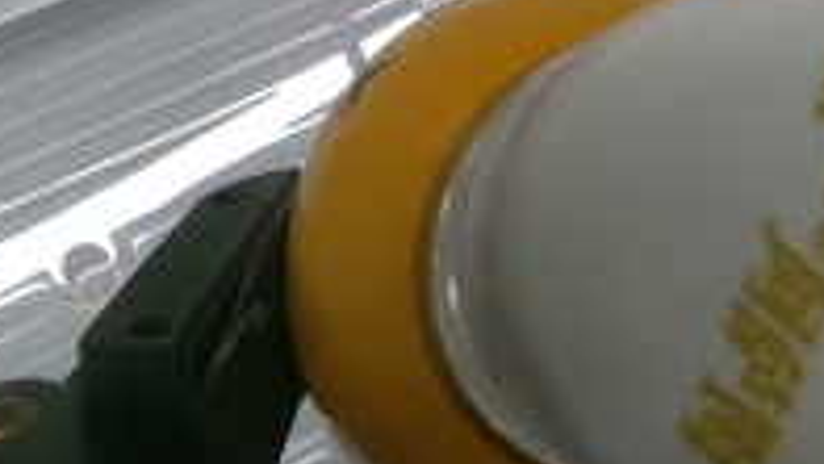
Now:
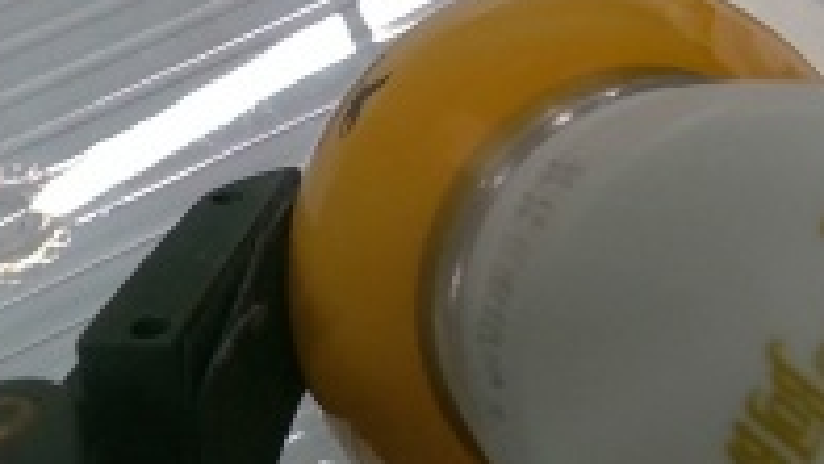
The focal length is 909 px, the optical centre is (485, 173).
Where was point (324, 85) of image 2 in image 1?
hidden
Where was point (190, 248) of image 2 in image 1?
on the gripper
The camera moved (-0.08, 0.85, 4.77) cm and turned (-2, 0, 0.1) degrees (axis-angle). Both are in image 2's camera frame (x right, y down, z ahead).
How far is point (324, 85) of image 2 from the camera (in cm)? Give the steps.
Same point in image 1: hidden, so can't triangulate
Estimated depth ≈ 21.4 cm
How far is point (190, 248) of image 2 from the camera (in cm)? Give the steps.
Same point in image 1: it moves with the camera, so can't triangulate
Estimated depth ≈ 8.3 cm
